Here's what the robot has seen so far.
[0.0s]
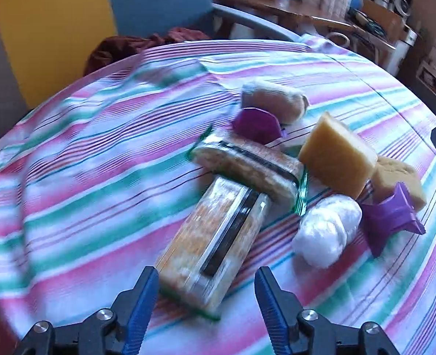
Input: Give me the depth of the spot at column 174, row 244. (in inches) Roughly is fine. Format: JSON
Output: {"value_in": 6}
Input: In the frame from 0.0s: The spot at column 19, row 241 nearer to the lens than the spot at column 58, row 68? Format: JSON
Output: {"value": true}
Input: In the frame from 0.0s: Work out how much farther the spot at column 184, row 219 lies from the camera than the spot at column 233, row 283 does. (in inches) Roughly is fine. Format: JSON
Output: {"value_in": 1}
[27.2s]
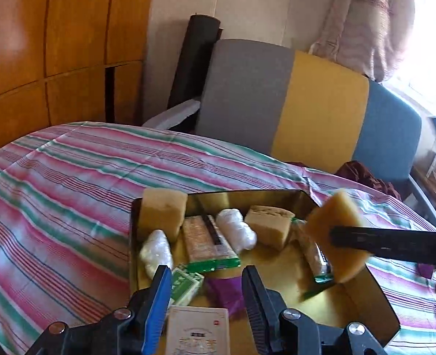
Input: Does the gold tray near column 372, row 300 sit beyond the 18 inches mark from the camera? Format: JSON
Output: {"value": false}
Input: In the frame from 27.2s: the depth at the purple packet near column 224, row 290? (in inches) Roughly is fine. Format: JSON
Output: {"value_in": 8}
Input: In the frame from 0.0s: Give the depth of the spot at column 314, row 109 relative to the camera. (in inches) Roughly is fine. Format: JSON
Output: {"value_in": 11}
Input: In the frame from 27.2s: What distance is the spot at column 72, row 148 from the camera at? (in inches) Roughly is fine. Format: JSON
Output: {"value_in": 19}
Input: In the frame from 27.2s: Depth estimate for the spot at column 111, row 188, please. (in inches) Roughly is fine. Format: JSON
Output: {"value_in": 15}
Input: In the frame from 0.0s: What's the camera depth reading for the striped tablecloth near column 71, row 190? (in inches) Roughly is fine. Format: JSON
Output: {"value_in": 7}
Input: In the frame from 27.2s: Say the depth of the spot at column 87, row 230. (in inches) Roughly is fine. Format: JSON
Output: {"value_in": 11}
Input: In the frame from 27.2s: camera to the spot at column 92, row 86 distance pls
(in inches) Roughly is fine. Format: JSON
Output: {"value_in": 36}
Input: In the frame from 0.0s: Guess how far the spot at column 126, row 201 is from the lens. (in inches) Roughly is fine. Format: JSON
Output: {"value_in": 7}
